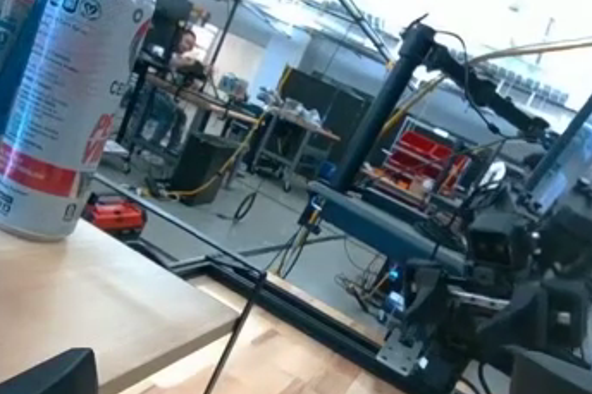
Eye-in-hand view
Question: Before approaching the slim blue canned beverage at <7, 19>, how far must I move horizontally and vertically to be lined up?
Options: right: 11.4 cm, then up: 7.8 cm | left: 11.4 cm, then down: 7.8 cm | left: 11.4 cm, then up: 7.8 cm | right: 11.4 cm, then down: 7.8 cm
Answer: left: 11.4 cm, then up: 7.8 cm

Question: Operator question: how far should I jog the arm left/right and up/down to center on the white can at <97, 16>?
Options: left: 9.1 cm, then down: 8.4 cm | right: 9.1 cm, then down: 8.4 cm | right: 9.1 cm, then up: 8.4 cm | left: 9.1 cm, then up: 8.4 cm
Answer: left: 9.1 cm, then up: 8.4 cm

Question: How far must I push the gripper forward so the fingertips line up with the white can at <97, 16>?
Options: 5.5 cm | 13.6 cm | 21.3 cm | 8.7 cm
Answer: 21.3 cm

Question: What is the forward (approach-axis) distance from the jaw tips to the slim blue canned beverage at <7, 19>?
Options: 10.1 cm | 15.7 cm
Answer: 15.7 cm

